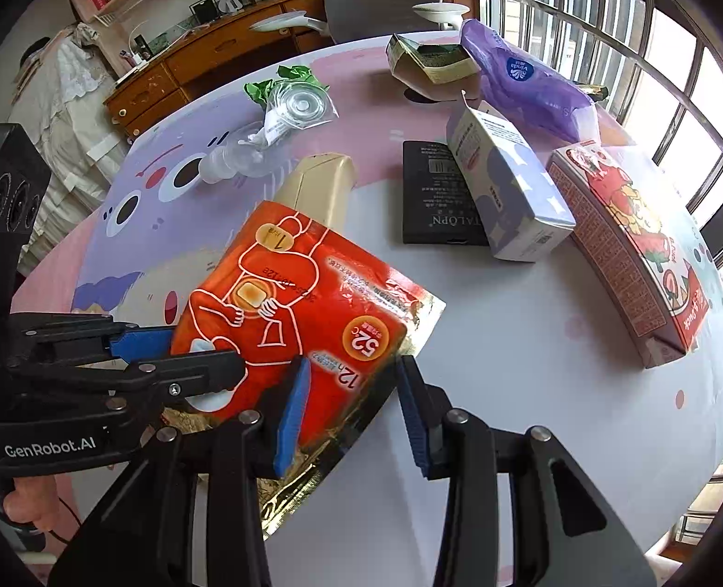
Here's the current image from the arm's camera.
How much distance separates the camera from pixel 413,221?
Approx. 15.4 cm
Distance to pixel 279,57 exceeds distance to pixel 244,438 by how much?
Approx. 77.1 cm
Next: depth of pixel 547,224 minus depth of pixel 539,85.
Approx. -4.3 cm
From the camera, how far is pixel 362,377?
Approx. 11.7 cm
